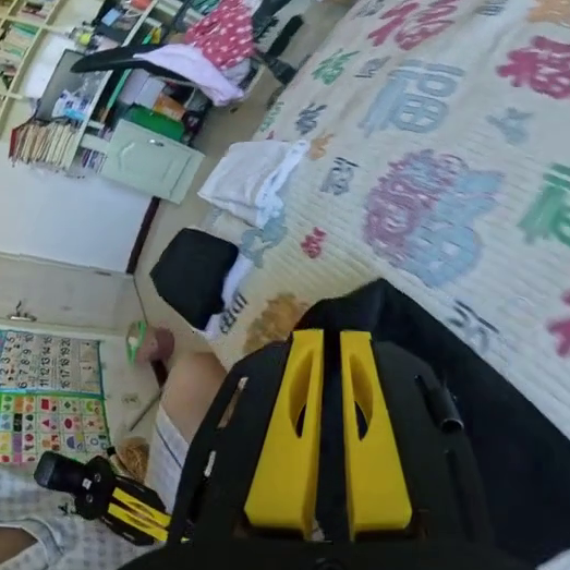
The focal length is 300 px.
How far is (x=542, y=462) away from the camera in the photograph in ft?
0.567

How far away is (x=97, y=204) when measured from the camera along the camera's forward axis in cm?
231.0

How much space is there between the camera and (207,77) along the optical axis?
0.883 m

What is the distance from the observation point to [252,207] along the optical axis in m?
0.549

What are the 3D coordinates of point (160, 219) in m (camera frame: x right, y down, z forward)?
(-1.069, -0.579, 2.551)

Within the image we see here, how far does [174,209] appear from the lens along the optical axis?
7.742 feet

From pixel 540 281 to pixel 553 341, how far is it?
5.9 cm

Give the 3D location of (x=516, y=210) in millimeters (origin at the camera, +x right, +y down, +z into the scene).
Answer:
(232, -88, 256)

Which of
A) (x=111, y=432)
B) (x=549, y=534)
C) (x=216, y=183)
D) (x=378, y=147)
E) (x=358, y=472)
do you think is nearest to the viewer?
(x=358, y=472)

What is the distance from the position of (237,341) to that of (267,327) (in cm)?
8.0

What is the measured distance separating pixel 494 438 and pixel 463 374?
0.070m

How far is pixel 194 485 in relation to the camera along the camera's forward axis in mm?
62

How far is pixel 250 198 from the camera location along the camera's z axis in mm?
551

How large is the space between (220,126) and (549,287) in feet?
7.646

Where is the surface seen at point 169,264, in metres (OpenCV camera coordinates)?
(-0.261, -0.052, 0.678)

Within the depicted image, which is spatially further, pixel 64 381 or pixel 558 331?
pixel 64 381

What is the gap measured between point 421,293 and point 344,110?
1.175 ft

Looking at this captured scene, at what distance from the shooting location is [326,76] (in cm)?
56.4

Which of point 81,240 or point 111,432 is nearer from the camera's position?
point 111,432

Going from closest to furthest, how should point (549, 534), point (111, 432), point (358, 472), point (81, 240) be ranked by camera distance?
point (358, 472) → point (549, 534) → point (111, 432) → point (81, 240)

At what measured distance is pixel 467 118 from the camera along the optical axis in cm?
31.8

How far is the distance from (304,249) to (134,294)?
251.4cm

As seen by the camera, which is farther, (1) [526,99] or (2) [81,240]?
(2) [81,240]
